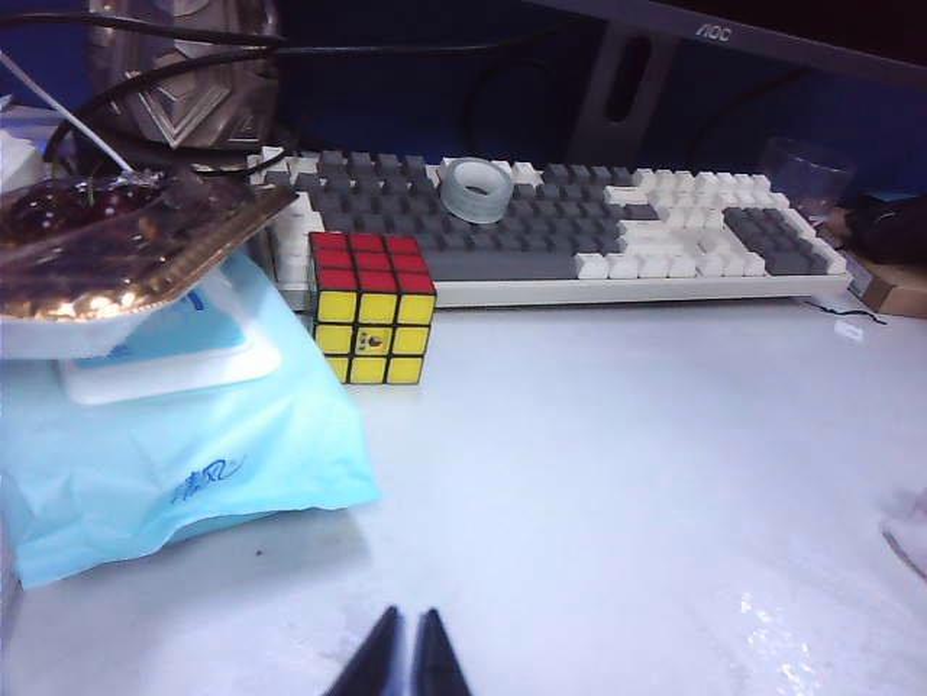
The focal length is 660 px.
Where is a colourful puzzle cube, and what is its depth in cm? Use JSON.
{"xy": [374, 293], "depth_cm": 29.7}
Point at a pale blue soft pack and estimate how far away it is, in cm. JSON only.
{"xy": [110, 482], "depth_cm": 21.2}
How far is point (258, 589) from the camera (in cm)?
23.7
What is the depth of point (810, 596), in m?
0.287
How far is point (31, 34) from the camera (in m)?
0.479
